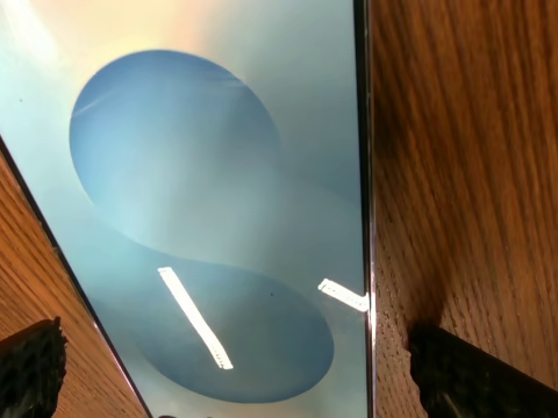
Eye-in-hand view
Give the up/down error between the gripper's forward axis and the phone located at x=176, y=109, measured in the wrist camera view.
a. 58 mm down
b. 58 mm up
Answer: b
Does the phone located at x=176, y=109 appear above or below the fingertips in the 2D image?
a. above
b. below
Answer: a
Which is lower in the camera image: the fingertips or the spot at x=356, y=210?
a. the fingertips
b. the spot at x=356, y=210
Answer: a
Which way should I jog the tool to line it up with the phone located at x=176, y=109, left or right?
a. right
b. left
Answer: b
